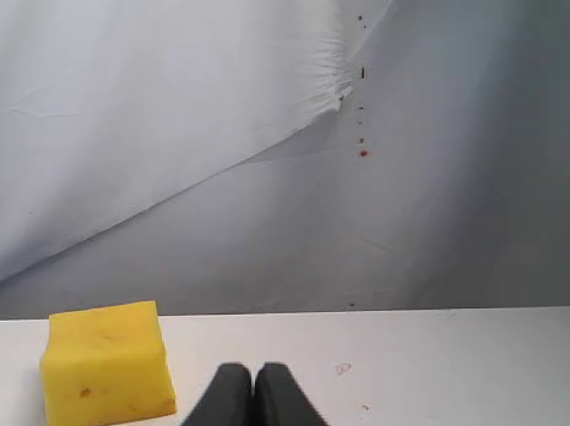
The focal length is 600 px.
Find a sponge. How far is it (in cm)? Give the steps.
Position in the image: (104, 372)
Edges: (42, 375), (165, 358)
Size in pixels = √((165 - 42)² + (375 - 358)²) = 124 px
Physical size ≈ 9.9 cm
Depth = focal length · physical size / size in pixels = 600 · 9.9 / 124 = 47.9 cm
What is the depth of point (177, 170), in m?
0.93
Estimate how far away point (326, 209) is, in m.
0.94
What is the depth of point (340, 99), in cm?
86.2
